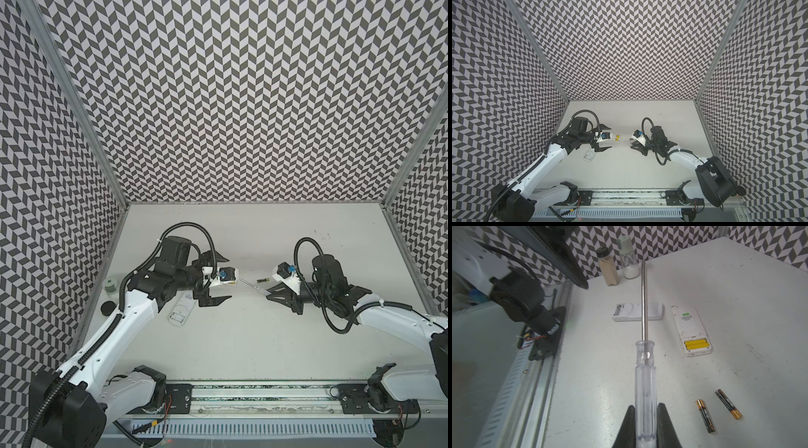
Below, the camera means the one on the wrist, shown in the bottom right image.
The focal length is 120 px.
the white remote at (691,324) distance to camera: 29 cm
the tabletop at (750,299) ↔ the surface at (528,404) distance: 57 cm
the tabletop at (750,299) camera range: 33 cm
